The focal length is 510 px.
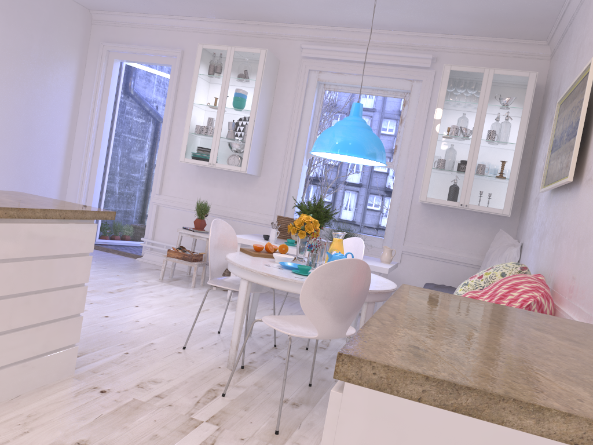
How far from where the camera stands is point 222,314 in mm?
4328

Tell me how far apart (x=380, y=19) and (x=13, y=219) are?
4.04 metres

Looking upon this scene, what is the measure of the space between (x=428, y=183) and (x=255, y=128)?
188 cm

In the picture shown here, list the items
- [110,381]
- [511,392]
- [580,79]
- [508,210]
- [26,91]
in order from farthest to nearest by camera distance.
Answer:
1. [26,91]
2. [508,210]
3. [580,79]
4. [110,381]
5. [511,392]

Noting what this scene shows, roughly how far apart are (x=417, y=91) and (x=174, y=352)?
3629mm

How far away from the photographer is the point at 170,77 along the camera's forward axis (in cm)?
620

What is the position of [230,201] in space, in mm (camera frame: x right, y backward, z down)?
(-755, -5896, -236)

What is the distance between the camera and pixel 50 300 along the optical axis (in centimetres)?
237

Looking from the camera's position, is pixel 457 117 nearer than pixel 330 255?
No

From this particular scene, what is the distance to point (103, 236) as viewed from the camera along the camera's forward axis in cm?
682

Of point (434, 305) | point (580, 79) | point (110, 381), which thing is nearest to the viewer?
point (434, 305)

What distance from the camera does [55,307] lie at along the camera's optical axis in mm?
2408

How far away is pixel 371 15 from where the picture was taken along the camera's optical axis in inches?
196

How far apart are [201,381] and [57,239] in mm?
1080

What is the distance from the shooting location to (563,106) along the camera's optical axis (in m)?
3.20

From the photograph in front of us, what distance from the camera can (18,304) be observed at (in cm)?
219

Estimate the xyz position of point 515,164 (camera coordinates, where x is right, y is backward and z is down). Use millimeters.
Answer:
(1972, -4621, -524)

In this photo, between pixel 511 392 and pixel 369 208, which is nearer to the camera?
pixel 511 392

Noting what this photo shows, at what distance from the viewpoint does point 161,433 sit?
85.7 inches

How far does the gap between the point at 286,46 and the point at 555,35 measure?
2679 mm

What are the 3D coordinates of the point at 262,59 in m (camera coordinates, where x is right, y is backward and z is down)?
(-0.35, -5.36, -1.70)

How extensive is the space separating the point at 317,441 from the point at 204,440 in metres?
0.52

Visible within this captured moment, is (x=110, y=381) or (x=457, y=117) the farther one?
(x=457, y=117)
